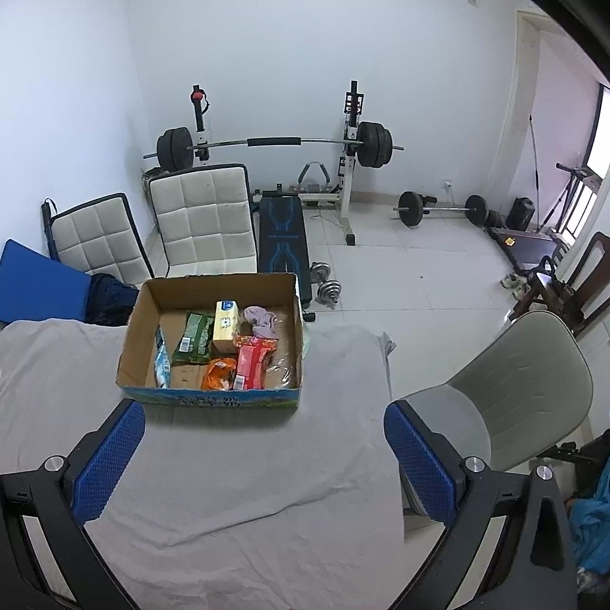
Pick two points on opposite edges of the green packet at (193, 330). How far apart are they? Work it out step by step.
True size ≈ 10.9 cm
Opposite edges: (190, 363), (195, 312)
Size in pixels = sqrt((195 - 190)^2 + (363 - 312)^2) = 51 px
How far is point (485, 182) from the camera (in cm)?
174.8
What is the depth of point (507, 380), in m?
0.600
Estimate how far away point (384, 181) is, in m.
1.946
